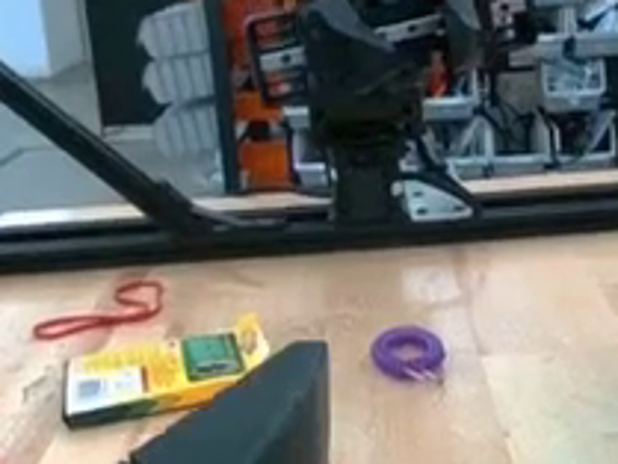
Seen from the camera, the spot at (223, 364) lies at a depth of 56.0 cm.
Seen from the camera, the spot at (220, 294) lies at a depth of 70.4 cm.
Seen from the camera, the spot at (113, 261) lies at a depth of 78.0 cm.
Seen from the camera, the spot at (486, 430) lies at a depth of 48.2 cm.
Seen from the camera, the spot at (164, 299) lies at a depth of 70.2 cm.
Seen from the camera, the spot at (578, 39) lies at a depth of 221.8 cm.
